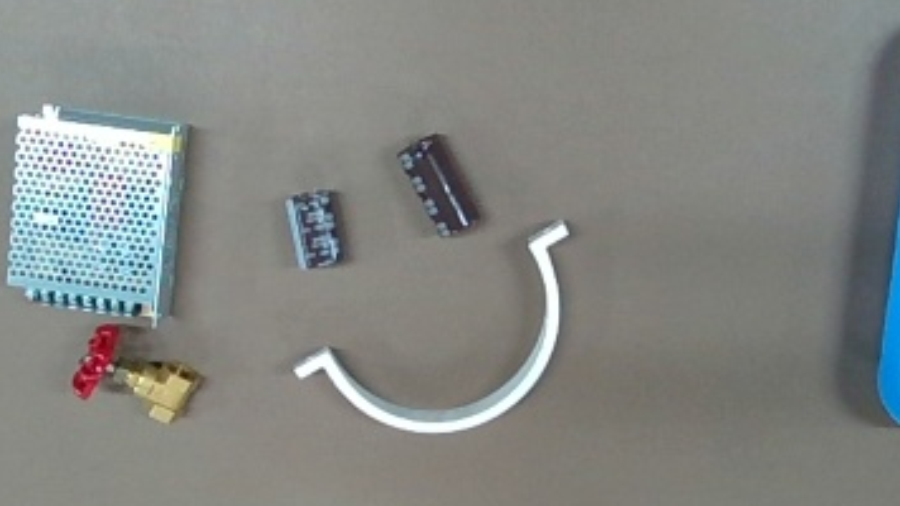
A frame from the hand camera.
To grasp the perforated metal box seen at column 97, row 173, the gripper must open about 4.1 in.
